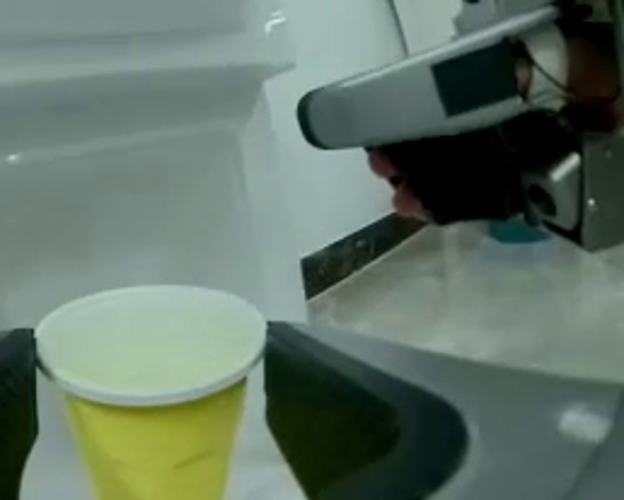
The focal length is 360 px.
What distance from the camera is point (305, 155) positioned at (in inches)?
30.30

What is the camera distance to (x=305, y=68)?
749 millimetres

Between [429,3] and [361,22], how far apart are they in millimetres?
238

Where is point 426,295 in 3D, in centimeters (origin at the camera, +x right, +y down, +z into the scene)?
(24.3, 10.0, 86.2)

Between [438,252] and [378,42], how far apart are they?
58.4 cm

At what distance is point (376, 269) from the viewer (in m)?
1.009

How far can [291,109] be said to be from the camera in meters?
0.717

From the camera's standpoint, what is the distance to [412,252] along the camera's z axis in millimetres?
1086

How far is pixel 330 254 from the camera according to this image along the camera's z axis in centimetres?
87.6

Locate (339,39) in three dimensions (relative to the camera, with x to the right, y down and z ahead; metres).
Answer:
(0.102, -0.495, 0.844)

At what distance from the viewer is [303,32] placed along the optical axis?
2.448 ft

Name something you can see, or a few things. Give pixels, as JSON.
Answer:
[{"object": "cup", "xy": [153, 448]}]

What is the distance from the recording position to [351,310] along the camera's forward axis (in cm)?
82.7
